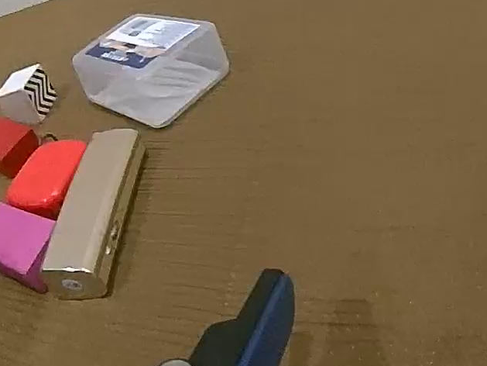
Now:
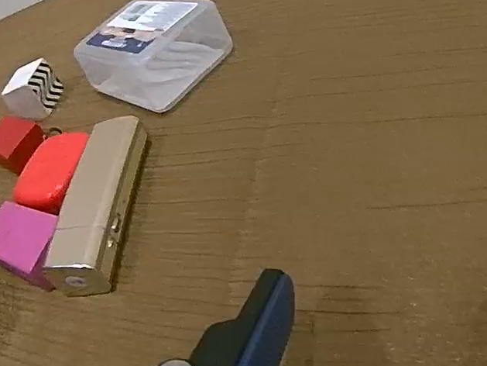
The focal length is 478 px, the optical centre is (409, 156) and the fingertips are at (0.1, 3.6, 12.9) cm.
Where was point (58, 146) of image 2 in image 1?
[54, 153]
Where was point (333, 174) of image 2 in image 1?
[325, 197]
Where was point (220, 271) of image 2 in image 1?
[215, 281]
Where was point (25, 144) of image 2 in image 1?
[19, 148]
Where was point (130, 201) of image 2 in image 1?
[128, 211]
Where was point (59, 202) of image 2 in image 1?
[56, 207]
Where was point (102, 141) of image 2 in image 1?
[101, 151]
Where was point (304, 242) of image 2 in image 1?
[297, 257]
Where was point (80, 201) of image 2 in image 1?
[78, 207]
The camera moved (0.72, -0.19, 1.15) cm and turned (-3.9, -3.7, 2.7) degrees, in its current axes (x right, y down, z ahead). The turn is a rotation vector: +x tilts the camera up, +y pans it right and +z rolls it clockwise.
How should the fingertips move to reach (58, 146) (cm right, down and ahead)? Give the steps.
Match in image 1: (54, 153)
Lens distortion: large, but it has little effect on this depth
With the camera's turn undone = (54, 153) rotated by (3.9, 3.7, -2.7) degrees = (99, 137)
Shift in x = 99 − 58 = 41 px
Pixels from centre = 99 − 409 = -310 px
Depth = (focal length × move right − pixels from centre × move ahead) / shift = (478 × 0.72 − (-310) × 1.15) / 41 = (344.16 − (-356.5)) / 41 = 700.66 / 41 = 17.1 cm
Right of the camera ≈ -15.7 cm
Down from the camera ≈ -0.4 cm
Offset = (right, down, depth) − fingertips = (-15.7, -0.4, 17.1) − (0.1, 3.6, 12.9) = (-15.8, -4.0, 4.2) cm
If I closed now, would that point be between the fingertips? no
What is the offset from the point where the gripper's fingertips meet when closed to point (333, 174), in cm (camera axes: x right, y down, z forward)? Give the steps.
Match in image 1: (325, 197)
Lens distortion: small
With the camera's turn undone = (325, 197) rotated by (3.9, 3.7, -2.7) degrees = (358, 167)
Shift in x = 358 − 333 = 25 px
Pixels from centre = 358 − 409 = -51 px
Depth = (focal length × move right − pixels from centre × move ahead) / shift = (478 × 0.72 − (-51) × 1.15) / 25 = (344.16 − (-58.65)) / 25 = 402.81 / 25 = 16.1 cm
Right of the camera = (x − centre x) × depth / focal length = (333 − 409) × 16.1 / 478 = -2.6 cm
Down from the camera = (y − centre y) × depth / focal length = (174 − 156) × 16.1 / 478 = 0.6 cm
Offset = (right, down, depth) − fingertips = (-2.6, 0.6, 16.1) − (0.1, 3.6, 12.9) = (-2.7, -3.0, 3.2) cm
If I closed now, would that point be between the fingertips? no
